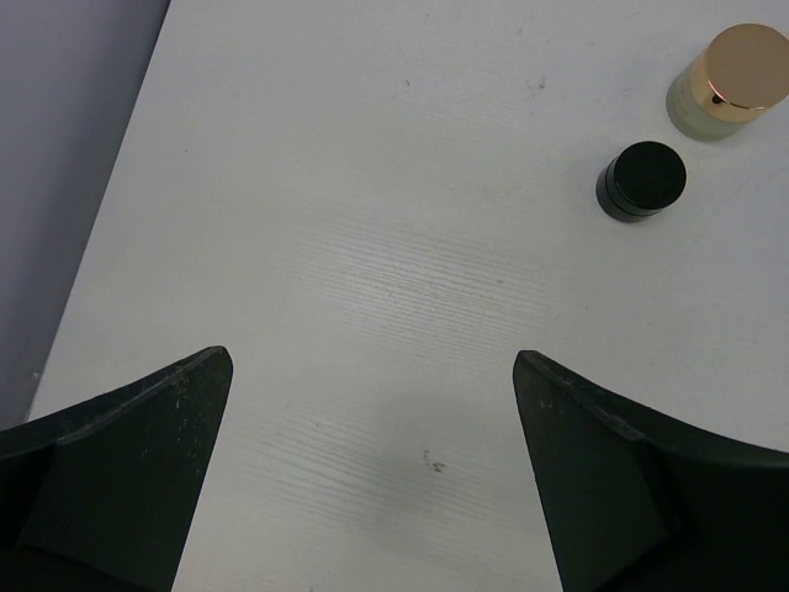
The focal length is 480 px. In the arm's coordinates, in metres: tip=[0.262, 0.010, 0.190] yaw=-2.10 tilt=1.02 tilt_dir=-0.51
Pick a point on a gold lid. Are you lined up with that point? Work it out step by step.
Gold lid: at (730, 83)
Going straight down, the gripper lands at: (390, 366)
Error right in the image ≈ 0.206 m
Error up in the image ≈ 0.167 m
Image right, in the arm's axes = (cos(yaw), sin(yaw)) = (cos(-2.10), sin(-2.10)) = (-0.505, -0.863)
Image up, in the arm's axes = (-sin(yaw), cos(yaw)) = (0.863, -0.505)
Move = error right × image right + error up × image up = 0.206 × (-0.505, -0.863) + 0.167 × (0.863, -0.505) = (0.040, -0.262) m
Goal = tip + move = (0.262, 0.010) + (0.040, -0.262) = (0.302, -0.252) m
Length of the move = √(0.040² + (-0.262)²) = 0.265 m
Lined up (within 0.02 m)? 0.265 ≥ 0.02, so no
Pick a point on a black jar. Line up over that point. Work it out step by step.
Black jar: at (641, 180)
Going straight down, the gripper lands at: (390, 366)
Error right in the image ≈ 0.158 m
Error up in the image ≈ 0.113 m
Image right, in the arm's axes = (cos(yaw), sin(yaw)) = (cos(-2.10), sin(-2.10)) = (-0.505, -0.863)
Image up, in the arm's axes = (-sin(yaw), cos(yaw)) = (0.863, -0.505)
Move = error right × image right + error up × image up = 0.158 × (-0.505, -0.863) + 0.113 × (0.863, -0.505) = (0.018, -0.193) m
Goal = tip + move = (0.262, 0.010) + (0.018, -0.193) = (0.280, -0.183) m
Length of the move = √(0.018² + (-0.193)²) = 0.194 m
Already lined up (within 0.02 m)? 0.194 ≥ 0.02, so no
